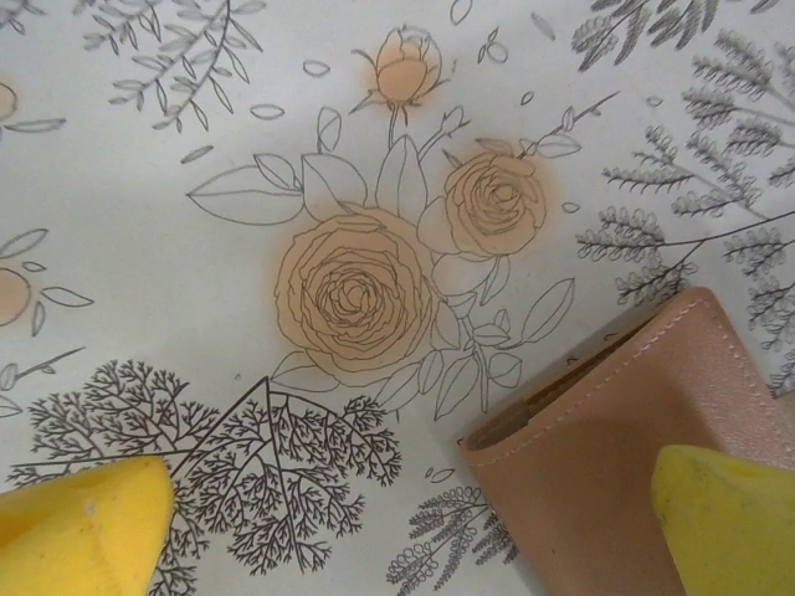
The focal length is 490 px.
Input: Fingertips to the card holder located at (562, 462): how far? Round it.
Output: Around 4 cm to the card holder located at (562, 462).
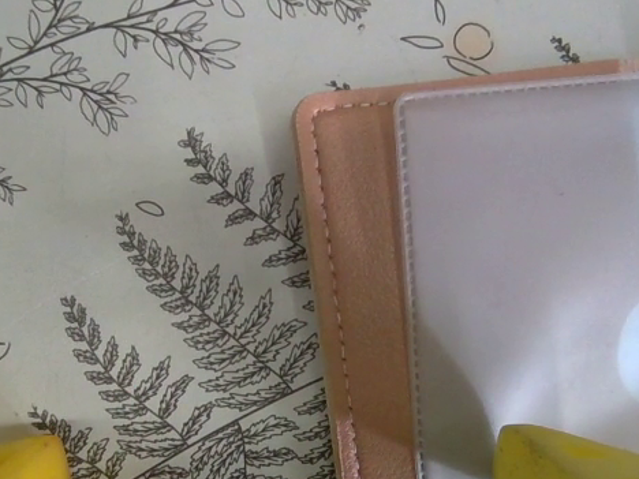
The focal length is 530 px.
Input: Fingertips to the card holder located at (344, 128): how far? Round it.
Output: Around 6 cm to the card holder located at (344, 128).
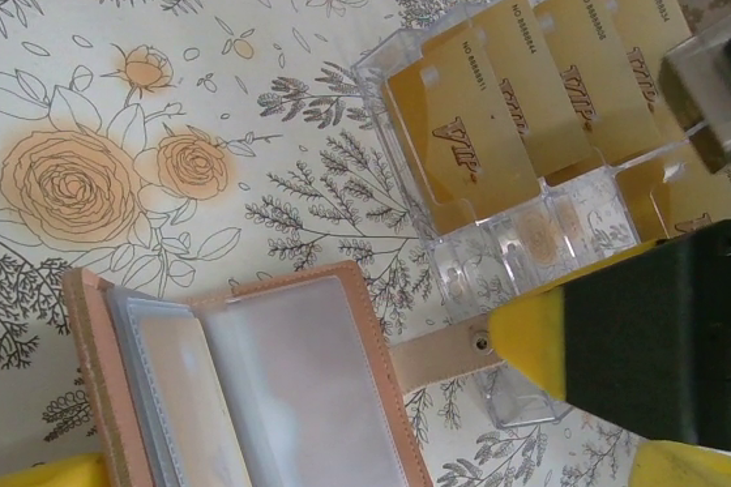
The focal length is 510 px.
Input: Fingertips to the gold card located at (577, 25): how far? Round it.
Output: Around 24 cm to the gold card located at (577, 25).
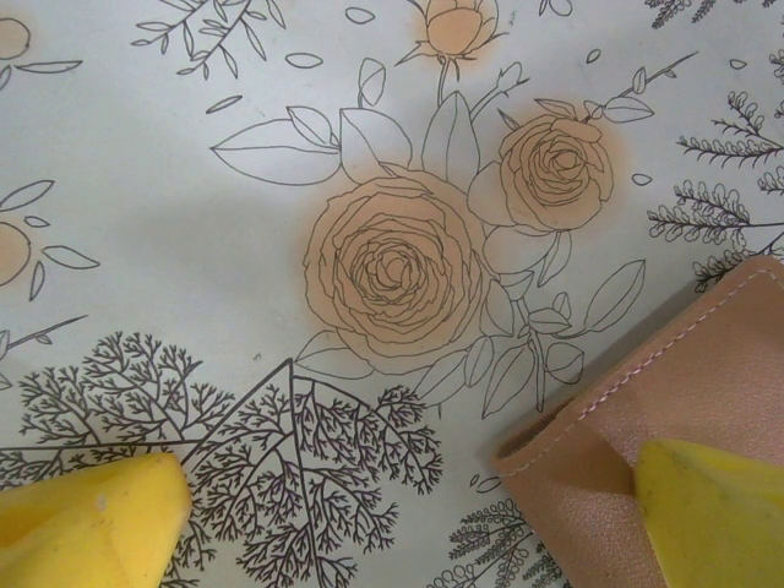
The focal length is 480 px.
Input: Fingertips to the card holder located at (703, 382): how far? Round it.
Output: Around 6 cm to the card holder located at (703, 382).
